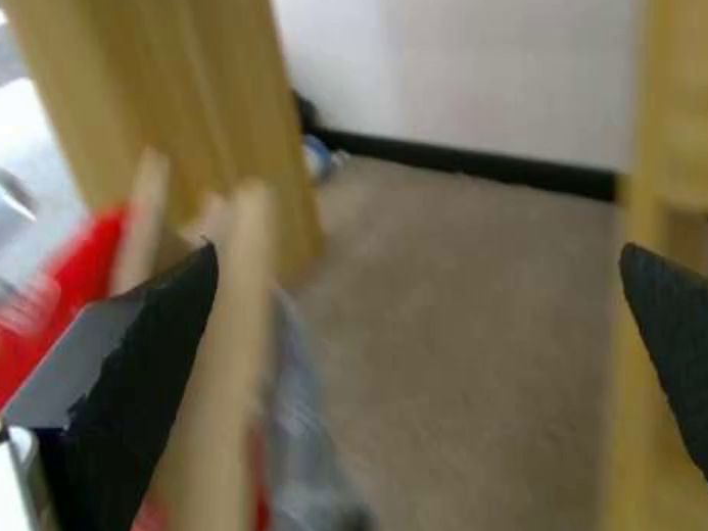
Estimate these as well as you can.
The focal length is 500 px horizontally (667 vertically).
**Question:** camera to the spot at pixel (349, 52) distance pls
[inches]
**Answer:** Roughly 48.1 in.

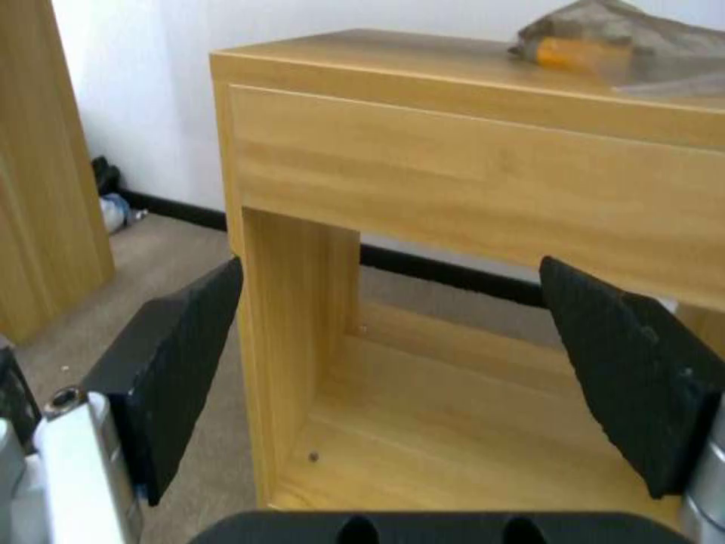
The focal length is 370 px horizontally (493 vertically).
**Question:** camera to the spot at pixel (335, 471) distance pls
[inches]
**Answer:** Roughly 21.5 in.

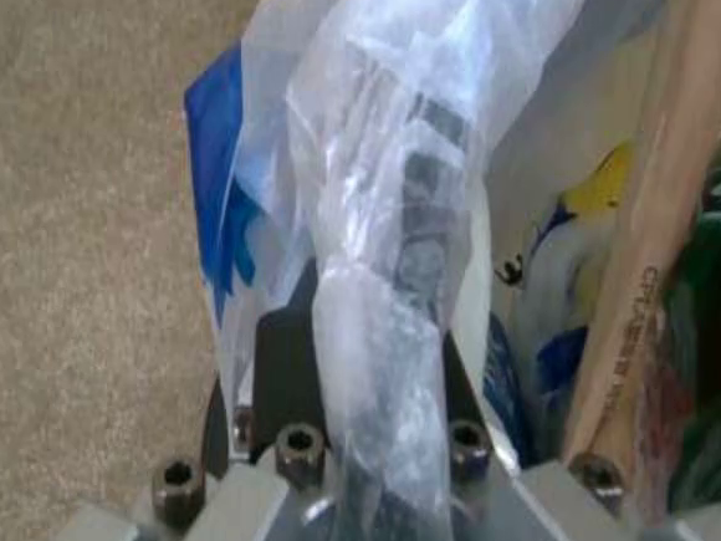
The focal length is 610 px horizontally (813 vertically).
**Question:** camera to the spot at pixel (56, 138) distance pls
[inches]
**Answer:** Roughly 18.0 in.

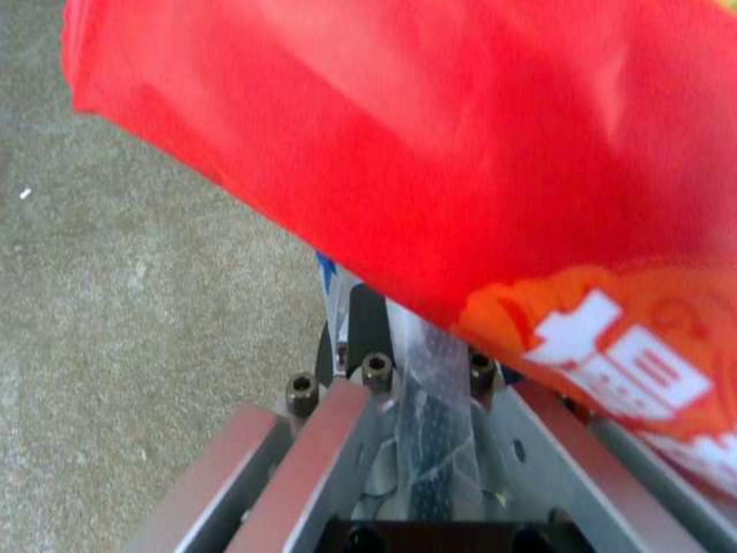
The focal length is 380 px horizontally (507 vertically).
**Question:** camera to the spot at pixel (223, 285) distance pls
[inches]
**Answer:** Roughly 17.6 in.

